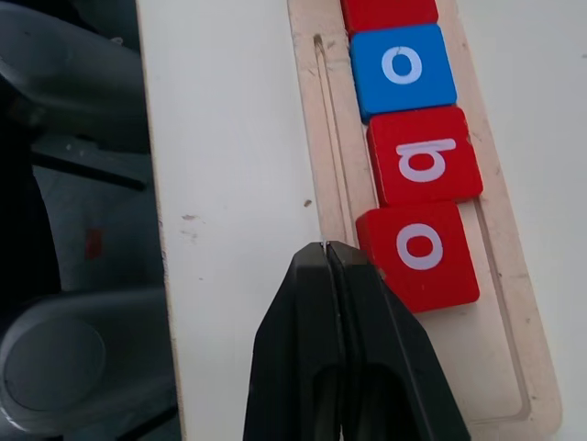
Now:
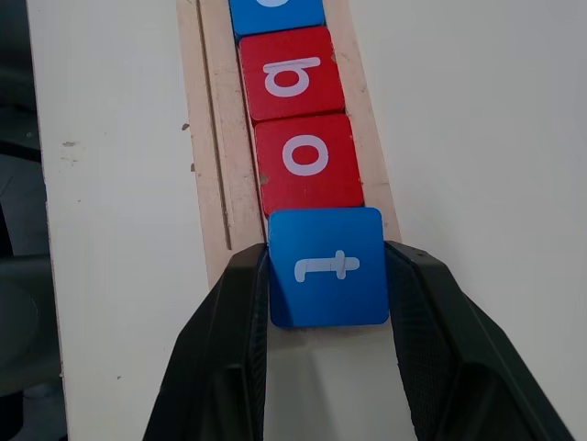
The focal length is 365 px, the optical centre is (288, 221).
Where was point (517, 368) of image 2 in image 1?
on the gripper
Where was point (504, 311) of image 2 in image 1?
out of view
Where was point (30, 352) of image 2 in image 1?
[92, 385]
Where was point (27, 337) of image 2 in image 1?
[91, 371]
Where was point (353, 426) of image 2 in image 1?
out of view
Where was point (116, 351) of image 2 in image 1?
[217, 421]
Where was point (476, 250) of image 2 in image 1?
out of view
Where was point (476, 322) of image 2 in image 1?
on the gripper
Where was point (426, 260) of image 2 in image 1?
on the gripper
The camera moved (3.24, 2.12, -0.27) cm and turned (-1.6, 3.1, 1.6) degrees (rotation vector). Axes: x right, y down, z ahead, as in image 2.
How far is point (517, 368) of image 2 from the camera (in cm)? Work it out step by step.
In image 1: it moves with the camera, so can't triangulate
Depth ≈ 5.9 cm
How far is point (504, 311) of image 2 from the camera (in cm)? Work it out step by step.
In image 1: out of view, so can't triangulate
Depth ≈ 12.8 cm
